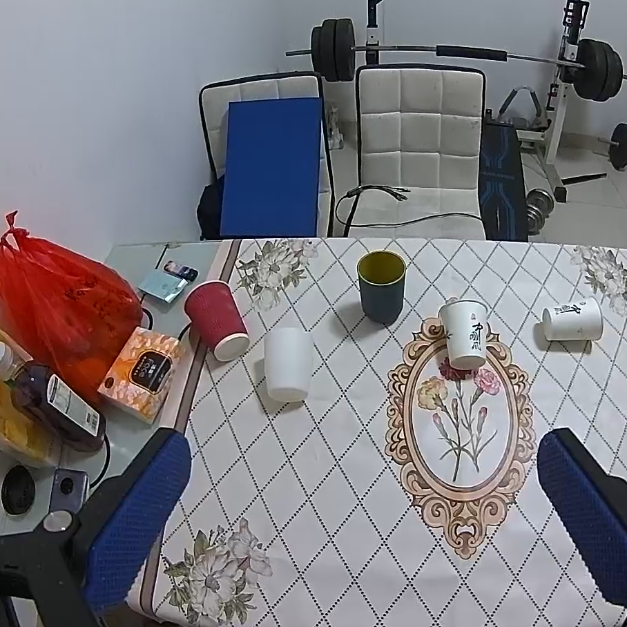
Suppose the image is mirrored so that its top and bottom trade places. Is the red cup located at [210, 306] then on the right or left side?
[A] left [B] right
A
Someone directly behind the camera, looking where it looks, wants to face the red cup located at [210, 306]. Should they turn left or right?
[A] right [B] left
B
